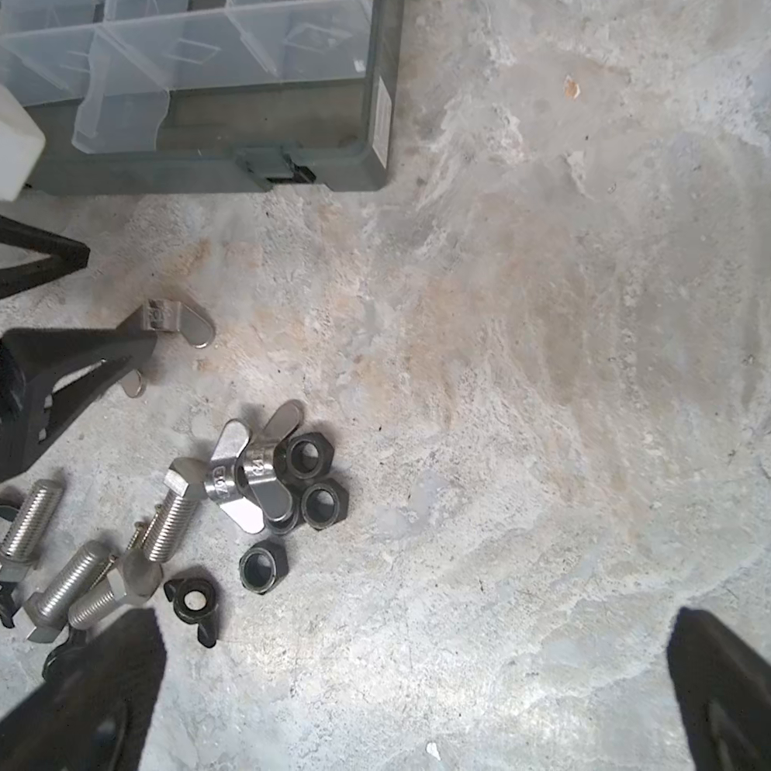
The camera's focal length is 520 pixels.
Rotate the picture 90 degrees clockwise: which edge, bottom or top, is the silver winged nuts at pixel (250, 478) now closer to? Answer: top
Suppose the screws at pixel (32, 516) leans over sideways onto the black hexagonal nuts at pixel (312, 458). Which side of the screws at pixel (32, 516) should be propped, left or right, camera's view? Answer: right
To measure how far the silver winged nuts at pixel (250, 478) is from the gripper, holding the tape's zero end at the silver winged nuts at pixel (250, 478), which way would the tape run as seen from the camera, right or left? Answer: right
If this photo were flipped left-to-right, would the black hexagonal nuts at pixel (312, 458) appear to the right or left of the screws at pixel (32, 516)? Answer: left
